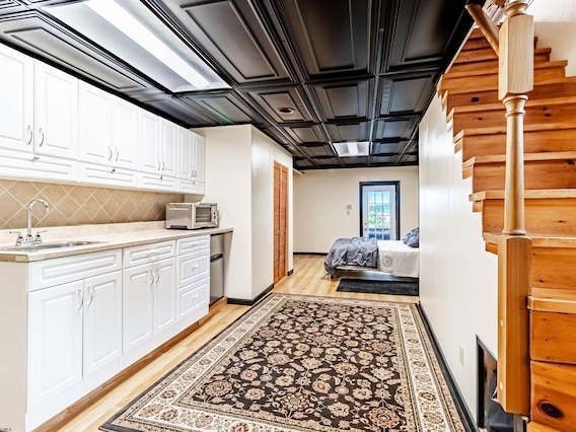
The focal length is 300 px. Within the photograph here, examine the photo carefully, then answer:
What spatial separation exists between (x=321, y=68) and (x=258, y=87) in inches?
26.4

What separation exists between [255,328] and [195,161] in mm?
2186

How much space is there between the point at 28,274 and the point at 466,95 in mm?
2873

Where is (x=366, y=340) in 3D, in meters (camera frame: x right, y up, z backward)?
(0.76, -1.20, -2.92)

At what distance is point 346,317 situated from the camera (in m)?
3.54

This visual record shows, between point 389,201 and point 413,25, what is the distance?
6.43 meters

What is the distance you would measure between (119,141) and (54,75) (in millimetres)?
675

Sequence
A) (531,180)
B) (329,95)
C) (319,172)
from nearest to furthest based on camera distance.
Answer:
(531,180) → (329,95) → (319,172)

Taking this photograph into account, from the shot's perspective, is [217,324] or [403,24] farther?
[217,324]

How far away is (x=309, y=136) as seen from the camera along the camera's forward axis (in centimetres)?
472

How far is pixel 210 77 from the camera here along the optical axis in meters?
2.76

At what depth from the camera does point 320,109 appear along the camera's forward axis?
11.4ft

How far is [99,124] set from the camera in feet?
8.35

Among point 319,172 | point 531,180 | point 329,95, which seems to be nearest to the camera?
point 531,180

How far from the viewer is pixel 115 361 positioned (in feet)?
7.18

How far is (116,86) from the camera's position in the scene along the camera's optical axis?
110 inches

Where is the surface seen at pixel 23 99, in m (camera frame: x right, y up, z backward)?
(-1.69, 0.74, -1.96)

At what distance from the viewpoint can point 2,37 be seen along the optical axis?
203 centimetres

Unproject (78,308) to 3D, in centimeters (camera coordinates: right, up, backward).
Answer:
(-131, -58, -191)

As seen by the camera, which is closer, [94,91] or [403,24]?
[403,24]

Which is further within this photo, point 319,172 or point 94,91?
point 319,172

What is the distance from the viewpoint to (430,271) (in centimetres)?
307

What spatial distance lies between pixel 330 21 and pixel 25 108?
2.02 meters
